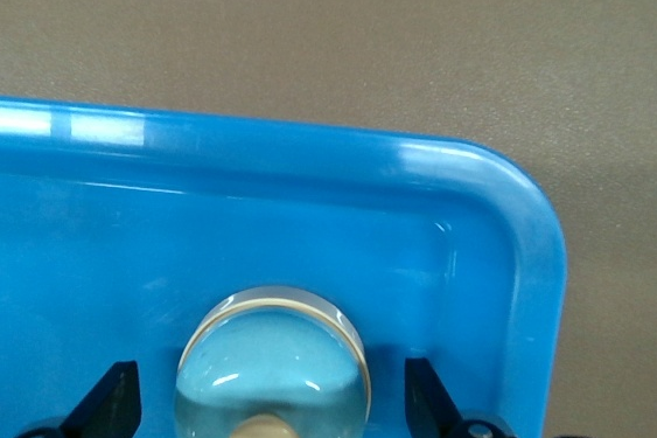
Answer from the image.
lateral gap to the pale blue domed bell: 0.3 centimetres right
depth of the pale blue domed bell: 12.2 centimetres
